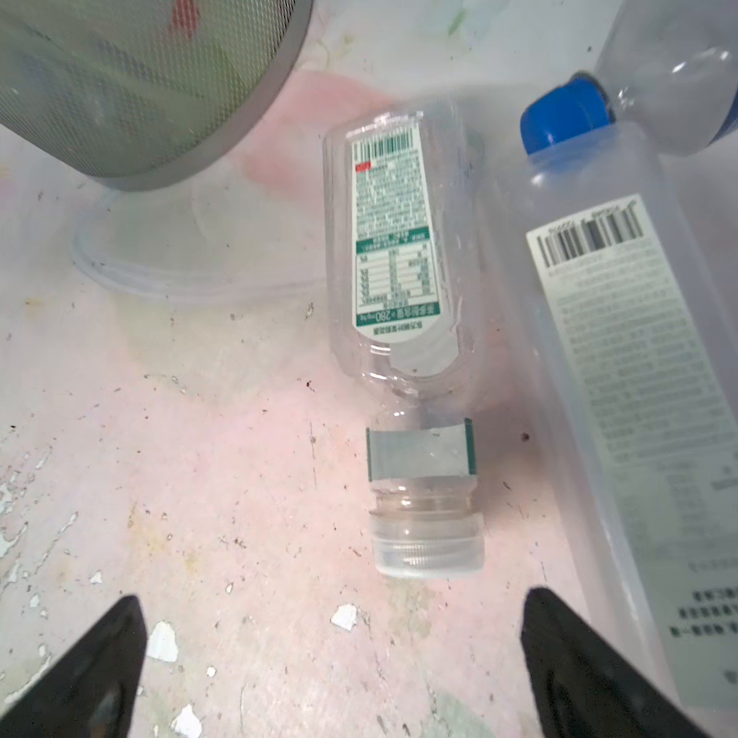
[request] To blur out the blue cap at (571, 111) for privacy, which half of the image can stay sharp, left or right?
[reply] Left.
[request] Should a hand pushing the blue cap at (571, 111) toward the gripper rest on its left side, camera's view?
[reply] No.
